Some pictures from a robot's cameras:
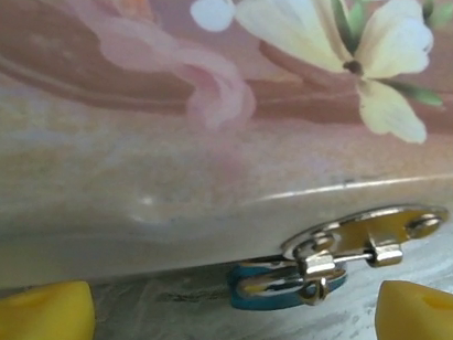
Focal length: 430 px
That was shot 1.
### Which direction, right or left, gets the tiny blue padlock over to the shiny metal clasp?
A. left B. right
B.

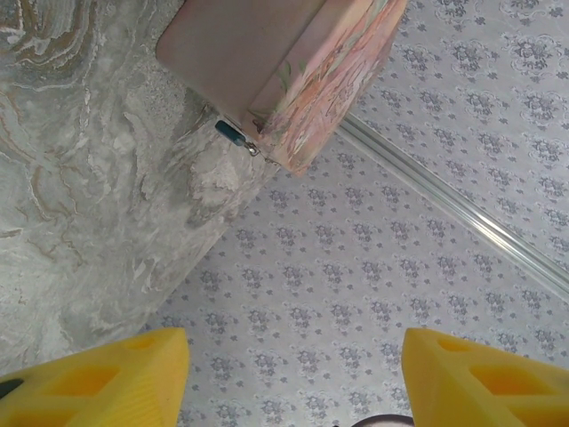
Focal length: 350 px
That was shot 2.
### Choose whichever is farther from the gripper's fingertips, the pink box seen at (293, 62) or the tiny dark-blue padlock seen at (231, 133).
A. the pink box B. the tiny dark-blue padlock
B.

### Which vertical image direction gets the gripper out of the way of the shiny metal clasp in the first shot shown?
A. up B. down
B.

